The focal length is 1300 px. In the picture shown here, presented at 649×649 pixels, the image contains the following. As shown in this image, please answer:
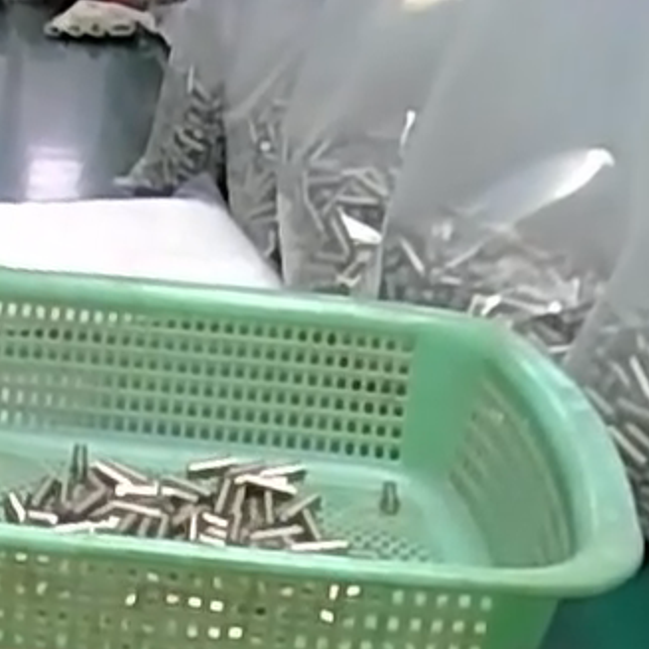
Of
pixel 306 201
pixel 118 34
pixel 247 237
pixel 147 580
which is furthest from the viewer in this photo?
pixel 118 34

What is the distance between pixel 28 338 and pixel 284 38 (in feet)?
1.250

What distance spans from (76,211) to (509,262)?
307 millimetres

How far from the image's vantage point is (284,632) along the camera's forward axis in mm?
372

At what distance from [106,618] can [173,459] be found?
18.4 centimetres

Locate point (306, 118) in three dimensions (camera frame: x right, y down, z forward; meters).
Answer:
(-0.012, -0.132, 0.829)

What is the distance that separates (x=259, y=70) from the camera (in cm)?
88.1

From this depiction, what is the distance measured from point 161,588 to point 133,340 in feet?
0.656

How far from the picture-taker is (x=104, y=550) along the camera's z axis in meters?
0.342

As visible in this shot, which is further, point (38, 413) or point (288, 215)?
point (288, 215)

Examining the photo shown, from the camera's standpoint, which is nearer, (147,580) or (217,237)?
(147,580)

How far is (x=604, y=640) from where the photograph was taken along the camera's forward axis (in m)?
0.536

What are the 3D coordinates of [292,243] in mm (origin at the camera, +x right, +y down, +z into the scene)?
(-19, -47, 758)

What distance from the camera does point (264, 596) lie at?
36.7 cm

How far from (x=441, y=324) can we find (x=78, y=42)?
1.040 metres

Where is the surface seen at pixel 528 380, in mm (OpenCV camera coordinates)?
(75, 20, 500)

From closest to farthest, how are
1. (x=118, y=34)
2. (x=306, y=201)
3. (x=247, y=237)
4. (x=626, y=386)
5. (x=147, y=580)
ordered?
(x=147, y=580) < (x=626, y=386) < (x=306, y=201) < (x=247, y=237) < (x=118, y=34)

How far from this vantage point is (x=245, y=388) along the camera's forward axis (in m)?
0.555

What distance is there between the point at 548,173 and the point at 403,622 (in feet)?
0.974

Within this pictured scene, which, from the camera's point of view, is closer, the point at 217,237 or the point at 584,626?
the point at 584,626

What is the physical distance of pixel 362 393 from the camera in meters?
0.556

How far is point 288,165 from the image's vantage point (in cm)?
76.9

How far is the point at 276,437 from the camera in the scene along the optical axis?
56.3 centimetres
